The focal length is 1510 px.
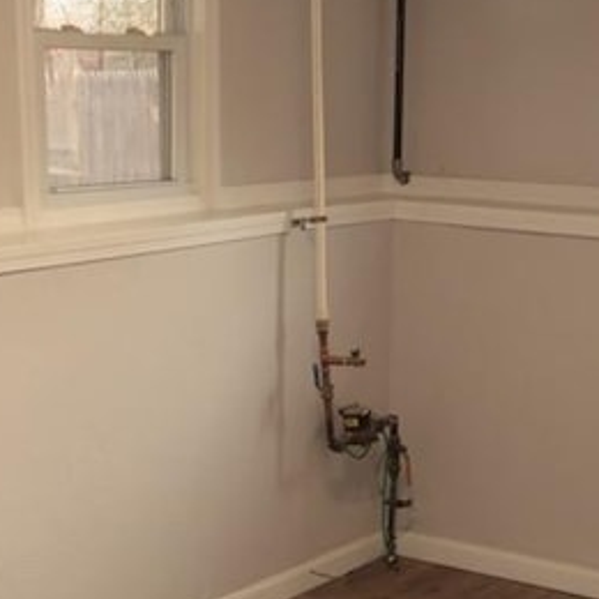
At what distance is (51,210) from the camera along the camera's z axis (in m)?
3.91

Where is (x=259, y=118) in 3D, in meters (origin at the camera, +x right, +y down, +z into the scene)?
(-0.12, -0.53, 4.56)

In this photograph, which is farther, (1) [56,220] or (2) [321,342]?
(2) [321,342]

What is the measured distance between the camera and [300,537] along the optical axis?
4760 millimetres

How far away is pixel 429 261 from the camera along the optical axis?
195 inches

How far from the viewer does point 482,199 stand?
4912mm

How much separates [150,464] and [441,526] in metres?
1.29

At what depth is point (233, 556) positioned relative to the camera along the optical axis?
4485mm

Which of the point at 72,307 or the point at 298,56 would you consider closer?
the point at 72,307

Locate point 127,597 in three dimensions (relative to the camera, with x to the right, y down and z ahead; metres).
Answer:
(-0.47, 0.82, 4.11)

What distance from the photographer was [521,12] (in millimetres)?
4764

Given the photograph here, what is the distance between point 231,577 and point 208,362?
2.20ft

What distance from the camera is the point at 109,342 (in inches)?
156

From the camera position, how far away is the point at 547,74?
4.74 m

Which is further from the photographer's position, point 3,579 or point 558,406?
point 558,406

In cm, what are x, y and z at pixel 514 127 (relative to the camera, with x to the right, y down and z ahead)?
(68, -54, 483)

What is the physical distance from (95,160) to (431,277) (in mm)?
1300

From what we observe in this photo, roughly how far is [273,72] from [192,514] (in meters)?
1.33

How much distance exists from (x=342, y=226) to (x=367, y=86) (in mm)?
512

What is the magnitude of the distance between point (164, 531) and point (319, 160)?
4.00ft

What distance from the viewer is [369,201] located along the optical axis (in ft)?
16.2
